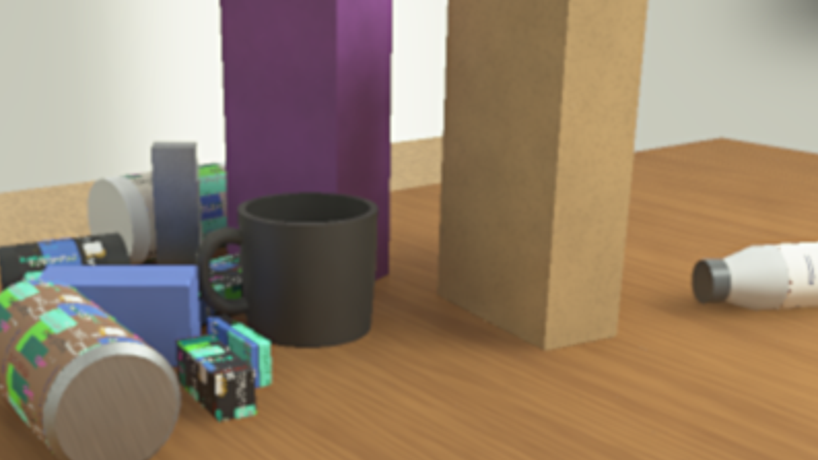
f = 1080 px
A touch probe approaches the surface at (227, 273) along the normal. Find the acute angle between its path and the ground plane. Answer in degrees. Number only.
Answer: 89
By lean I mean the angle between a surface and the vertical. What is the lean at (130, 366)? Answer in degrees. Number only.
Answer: 0
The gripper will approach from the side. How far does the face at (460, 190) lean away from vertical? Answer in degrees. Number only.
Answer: 0
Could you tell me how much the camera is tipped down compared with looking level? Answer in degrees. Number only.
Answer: 15
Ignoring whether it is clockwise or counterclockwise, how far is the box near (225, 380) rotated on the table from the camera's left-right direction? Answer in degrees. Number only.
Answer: 59
